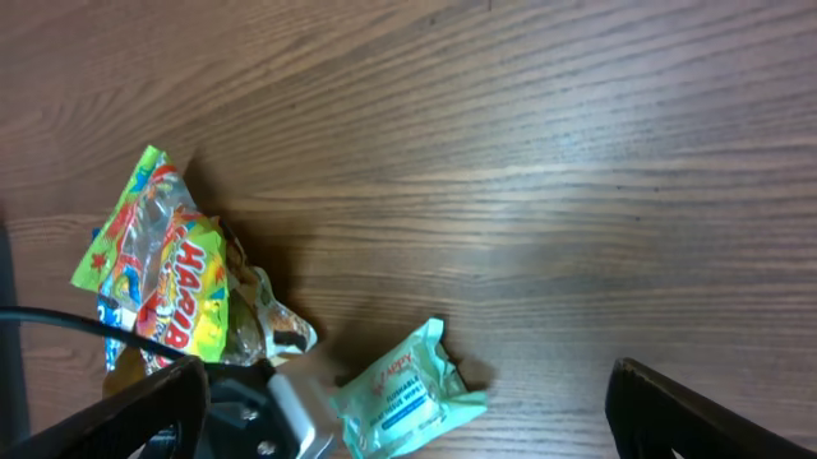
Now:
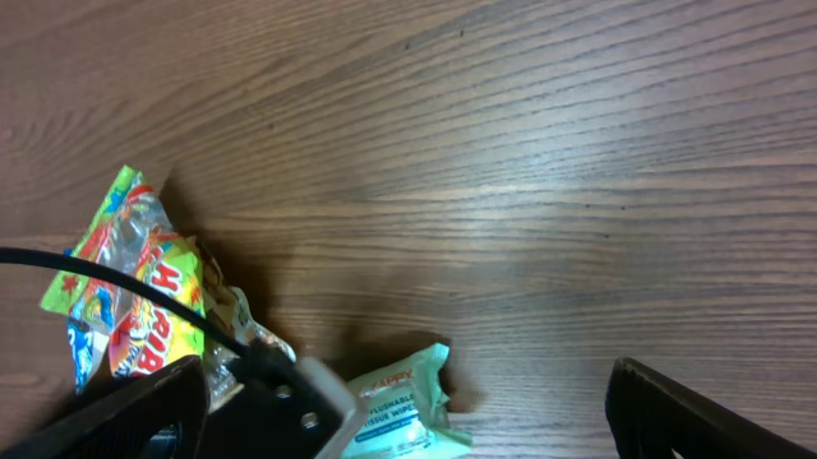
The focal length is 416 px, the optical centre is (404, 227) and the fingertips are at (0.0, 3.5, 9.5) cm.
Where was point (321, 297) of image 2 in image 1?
[342, 278]
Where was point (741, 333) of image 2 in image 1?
[781, 322]
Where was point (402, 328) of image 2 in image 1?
[424, 310]
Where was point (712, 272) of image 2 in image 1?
[752, 257]
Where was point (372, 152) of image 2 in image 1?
[395, 132]
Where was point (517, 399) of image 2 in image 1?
[541, 384]
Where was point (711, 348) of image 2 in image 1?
[747, 337]
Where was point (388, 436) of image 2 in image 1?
[407, 419]
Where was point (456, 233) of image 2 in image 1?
[480, 215]
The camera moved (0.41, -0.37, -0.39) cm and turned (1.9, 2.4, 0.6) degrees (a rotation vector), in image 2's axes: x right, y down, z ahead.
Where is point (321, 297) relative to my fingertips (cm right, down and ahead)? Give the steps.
Same point in image 1: (342, 278)
Lens distortion: small
Corrected for the turn = (342, 278) rotated by (-1.9, -2.4, -0.6) degrees = (324, 293)
Disparity in y = 293 - 297 = -4 px, too small to triangulate
Depth by eye ≈ 33.6 cm
Right of the camera = (x - centre x) × depth / focal length = (321 - 404) × 33.6 / 416 = -6.7 cm
Down from the camera = (y - centre y) × depth / focal length = (297 - 227) × 33.6 / 416 = 5.7 cm
Offset = (right, down, depth) - fingertips = (-6.7, 5.7, 33.6) - (0.0, 3.5, 9.5) = (-6.7, 2.2, 24.1) cm
If I closed now, would that point be between the fingertips? no
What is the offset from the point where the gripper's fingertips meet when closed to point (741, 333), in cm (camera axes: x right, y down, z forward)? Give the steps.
Same point in image 1: (781, 322)
Lens distortion: small
Corrected for the turn = (781, 322) rotated by (-1.9, -2.4, -0.6) degrees = (754, 329)
Disparity in x = 754 - 741 = 13 px
Pixels from centre = 754 - 404 = 350 px
Depth = (focal length × move right - pixels from centre × move ahead) / disparity = (416 × 0.41 - 350 × (-0.39)) / 13 = (170.56 - (-136.5)) / 13 = 307.06 / 13 = 23.6 cm
Right of the camera ≈ 19.4 cm
Down from the camera ≈ 6.1 cm
Offset = (right, down, depth) - fingertips = (19.4, 6.1, 23.6) - (0.0, 3.5, 9.5) = (19.4, 2.6, 14.1) cm
If I closed now, would that point be between the fingertips? no
